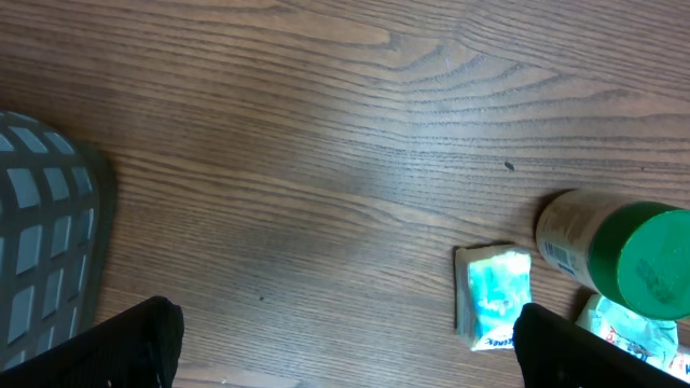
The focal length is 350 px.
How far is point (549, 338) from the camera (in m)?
0.082
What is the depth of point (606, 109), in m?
0.264
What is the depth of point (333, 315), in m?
0.282
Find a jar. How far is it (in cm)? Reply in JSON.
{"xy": [611, 236], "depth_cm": 20.1}
